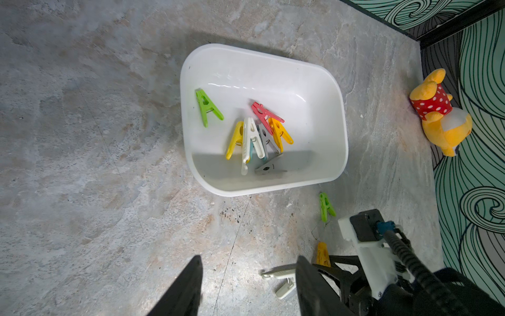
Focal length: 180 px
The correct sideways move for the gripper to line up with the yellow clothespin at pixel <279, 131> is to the right.
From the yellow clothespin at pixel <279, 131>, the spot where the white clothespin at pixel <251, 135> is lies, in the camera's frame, 47 mm to the left, 11 mm down and 31 mm back.
